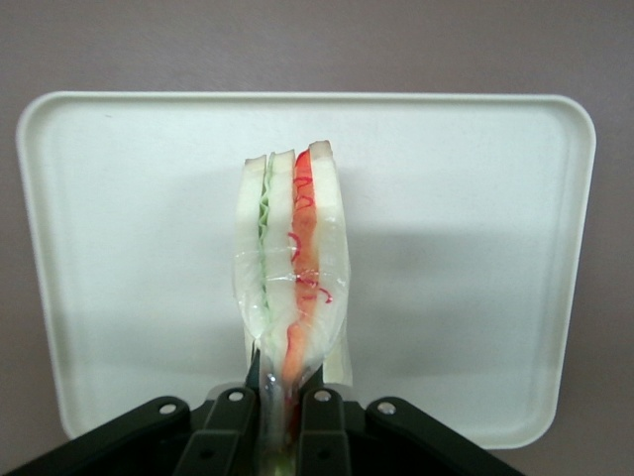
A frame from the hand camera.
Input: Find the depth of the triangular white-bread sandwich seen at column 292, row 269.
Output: Around 15 cm.
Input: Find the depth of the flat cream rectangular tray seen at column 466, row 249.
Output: Around 28 cm.
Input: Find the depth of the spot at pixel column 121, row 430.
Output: Around 10 cm.
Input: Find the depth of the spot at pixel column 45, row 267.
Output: Around 27 cm.
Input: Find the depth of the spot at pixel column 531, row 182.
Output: Around 27 cm.
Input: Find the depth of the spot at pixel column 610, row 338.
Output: Around 30 cm.
